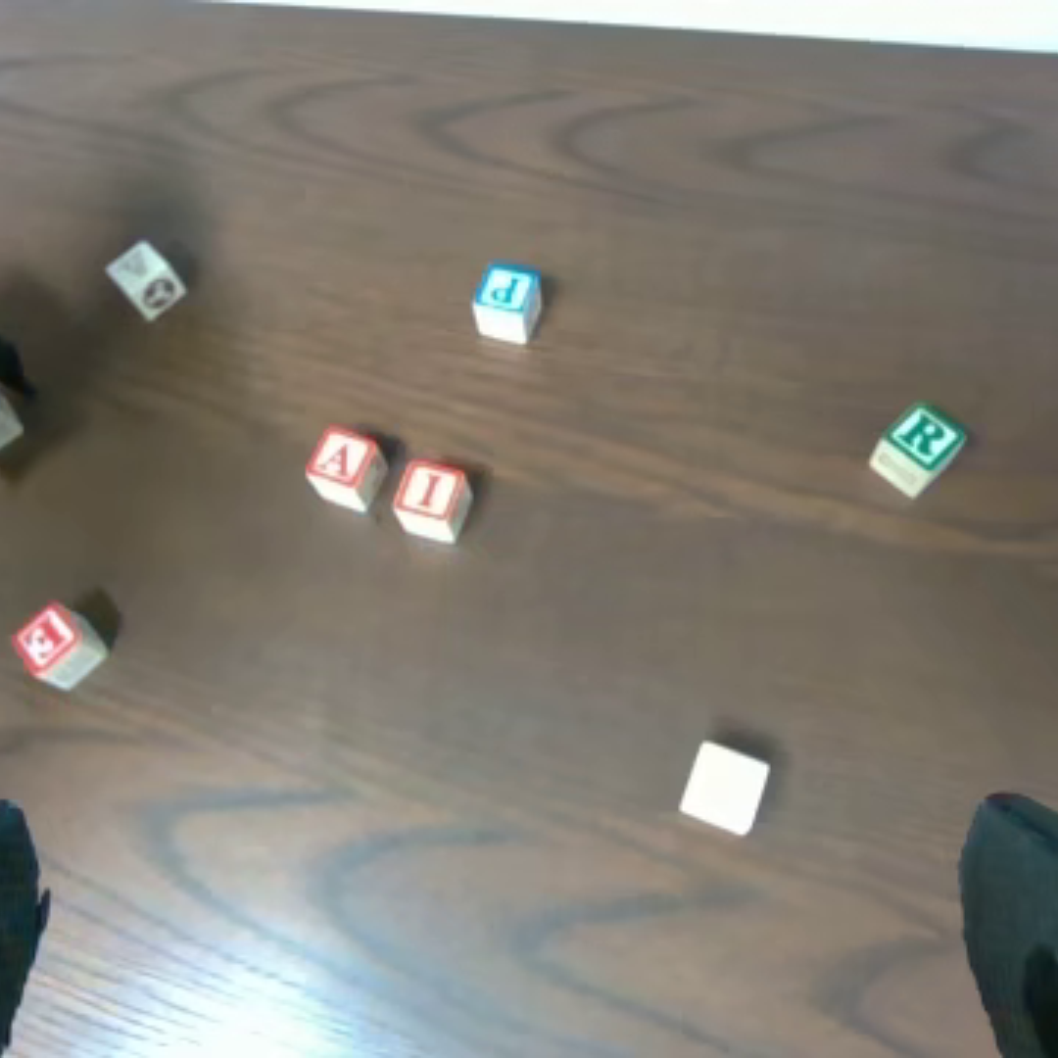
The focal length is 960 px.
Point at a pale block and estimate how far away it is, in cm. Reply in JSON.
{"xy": [724, 777], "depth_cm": 41.9}
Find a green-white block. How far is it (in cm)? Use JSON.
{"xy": [921, 442], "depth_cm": 46.8}
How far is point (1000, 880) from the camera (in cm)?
8.7
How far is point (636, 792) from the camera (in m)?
0.45
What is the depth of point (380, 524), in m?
0.53
